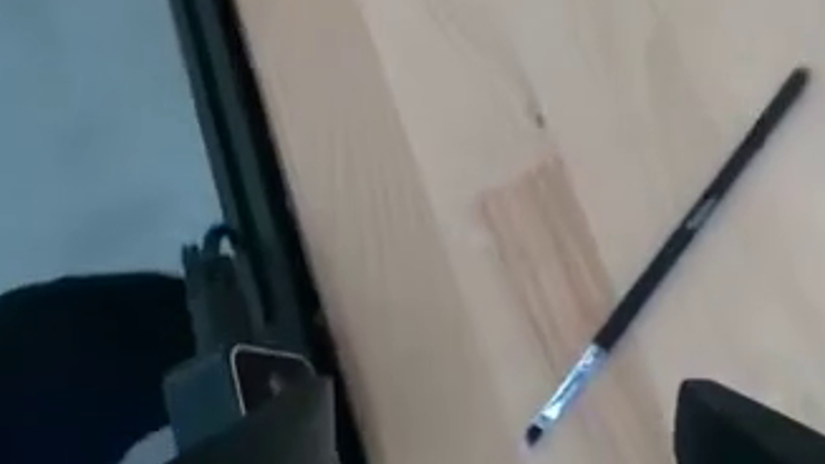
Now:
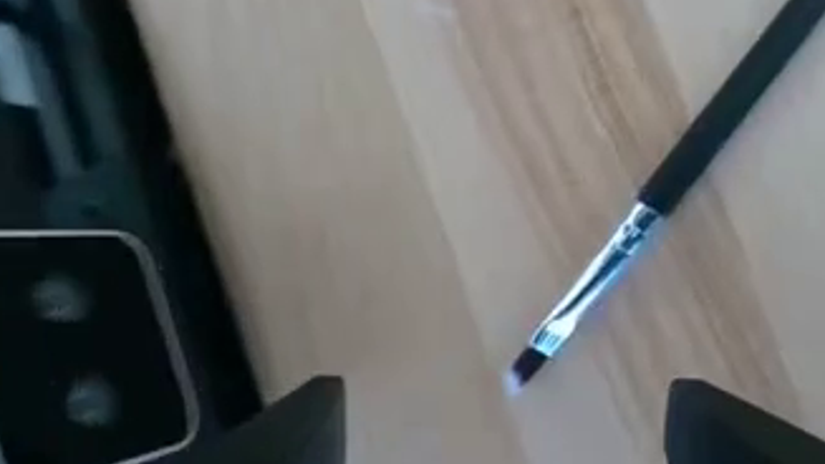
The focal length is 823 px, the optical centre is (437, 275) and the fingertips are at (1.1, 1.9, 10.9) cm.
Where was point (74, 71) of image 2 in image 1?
[266, 269]
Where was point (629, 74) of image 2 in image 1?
[587, 279]
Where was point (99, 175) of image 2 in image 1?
[277, 328]
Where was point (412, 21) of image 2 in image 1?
[468, 245]
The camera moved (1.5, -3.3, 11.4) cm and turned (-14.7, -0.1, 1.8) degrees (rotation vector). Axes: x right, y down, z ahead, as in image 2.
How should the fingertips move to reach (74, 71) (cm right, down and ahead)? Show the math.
Same point in image 1: (266, 269)
Lens distortion: small
Corrected for the turn = (266, 269) rotated by (14.7, 0.1, -1.8) degrees = (258, 58)
Parallax in x = 258 - 74 = 184 px
Pixels from centre = 258 - 437 = -179 px
Depth = (focal length * move right - pixels from centre * move ahead) / parallax = (823 * 1.5 - (-179) * 11.4) / 184 = (1234.5 - (-2040.6)) / 184 = 3275.1 / 184 = 17.8 cm
Right of the camera = (x - centre x) * depth / focal length = (74 - 437) * 17.8 / 823 = -7.9 cm
Down from the camera = (y - centre y) * depth / focal length = (71 - 275) * 17.8 / 823 = -4.4 cm
From the fingertips = (right, down, depth) - fingertips = (-7.9, -4.4, 17.8) - (1.1, 1.9, 10.9) = (-9.0, -6.3, 6.9) cm
Would the fingertips close on that exact spot? no
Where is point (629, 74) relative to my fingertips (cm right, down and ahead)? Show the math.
Same point in image 1: (587, 279)
Lens distortion: small
Corrected for the turn = (587, 279) rotated by (14.7, 0.1, -1.8) degrees = (590, 58)
Parallax in x = 590 - 629 = -39 px
Pixels from centre = 590 - 437 = 153 px
Depth = (focal length * move right - pixels from centre * move ahead) / parallax = (823 * 1.5 - 153 * 11.4) / (-39) = (1234.5 - 1744.2) / (-39) = -509.7 / (-39) = 13.1 cm
Right of the camera = (x - centre x) * depth / focal length = (629 - 437) * 13.1 / 823 = 3.1 cm
Down from the camera = (y - centre y) * depth / focal length = (74 - 275) * 13.1 / 823 = -3.2 cm
From the fingertips = (right, down, depth) - fingertips = (3.1, -3.2, 13.1) - (1.1, 1.9, 10.9) = (2.0, -5.1, 2.2) cm
Would the fingertips close on that exact spot? no
